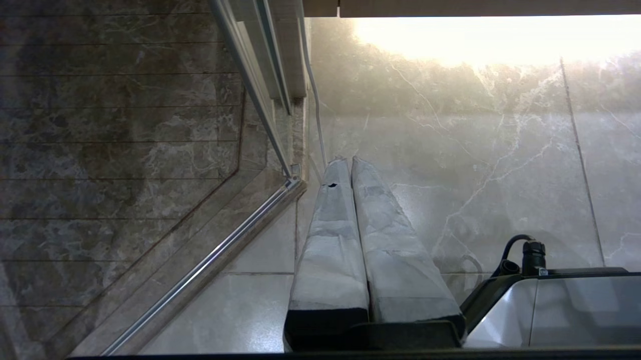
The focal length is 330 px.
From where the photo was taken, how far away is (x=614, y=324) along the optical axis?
0.35 metres

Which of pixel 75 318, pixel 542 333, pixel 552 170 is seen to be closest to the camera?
pixel 542 333

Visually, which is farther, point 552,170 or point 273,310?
point 552,170

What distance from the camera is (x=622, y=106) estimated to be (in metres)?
0.68

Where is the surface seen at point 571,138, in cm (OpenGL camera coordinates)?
(51.8, 10.1, -66.0)

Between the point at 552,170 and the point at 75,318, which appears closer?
the point at 75,318

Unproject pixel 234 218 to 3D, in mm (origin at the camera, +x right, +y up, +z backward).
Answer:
(-148, -54, -583)

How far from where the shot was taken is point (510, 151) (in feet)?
2.15

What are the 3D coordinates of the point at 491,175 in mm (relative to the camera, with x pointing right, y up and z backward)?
(343, 25, -642)

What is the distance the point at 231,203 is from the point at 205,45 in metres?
0.36

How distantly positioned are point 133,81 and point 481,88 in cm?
72.9

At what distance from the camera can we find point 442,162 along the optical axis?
0.65m

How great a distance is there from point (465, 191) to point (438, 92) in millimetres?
219

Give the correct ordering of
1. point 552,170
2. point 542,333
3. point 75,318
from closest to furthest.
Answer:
point 542,333 < point 75,318 < point 552,170

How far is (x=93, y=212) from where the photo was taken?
60.1 centimetres

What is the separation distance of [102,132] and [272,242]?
40.0cm

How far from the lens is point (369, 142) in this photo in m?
0.66

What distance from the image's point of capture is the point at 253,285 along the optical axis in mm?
581

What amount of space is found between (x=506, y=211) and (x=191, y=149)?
620 millimetres

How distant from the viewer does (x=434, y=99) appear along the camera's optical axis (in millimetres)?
684

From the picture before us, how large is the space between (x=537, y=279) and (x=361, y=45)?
0.57 m

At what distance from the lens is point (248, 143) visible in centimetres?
64.4
